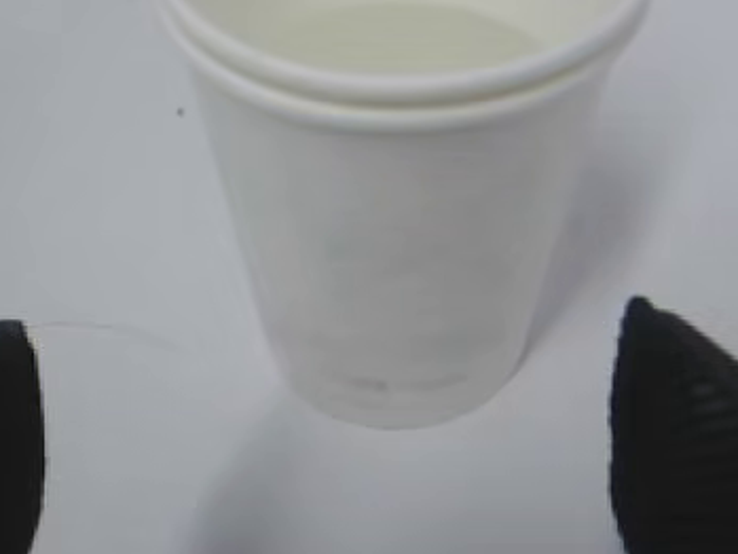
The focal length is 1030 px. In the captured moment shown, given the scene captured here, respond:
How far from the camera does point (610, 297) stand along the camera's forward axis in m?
0.207

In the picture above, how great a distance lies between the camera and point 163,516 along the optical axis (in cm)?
17.8

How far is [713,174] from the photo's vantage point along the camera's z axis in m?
0.230

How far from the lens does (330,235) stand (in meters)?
0.148

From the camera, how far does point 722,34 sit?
0.870ft

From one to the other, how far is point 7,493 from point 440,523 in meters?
0.088

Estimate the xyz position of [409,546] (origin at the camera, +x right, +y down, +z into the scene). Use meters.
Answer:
(0.006, 0.043, 0.173)

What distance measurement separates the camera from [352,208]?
0.142 metres

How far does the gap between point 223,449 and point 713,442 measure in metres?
0.107

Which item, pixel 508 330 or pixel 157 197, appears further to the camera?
pixel 157 197

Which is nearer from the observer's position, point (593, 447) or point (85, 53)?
point (593, 447)

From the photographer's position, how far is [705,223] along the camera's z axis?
0.219 m

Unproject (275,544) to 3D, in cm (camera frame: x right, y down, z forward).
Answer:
(-1.5, 4.3, 17.4)

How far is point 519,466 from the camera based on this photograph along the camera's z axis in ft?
0.597

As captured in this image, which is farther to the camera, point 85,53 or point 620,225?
point 85,53

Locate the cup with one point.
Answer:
(396, 117)

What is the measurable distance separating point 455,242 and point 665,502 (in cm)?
5.4

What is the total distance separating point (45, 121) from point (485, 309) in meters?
0.134
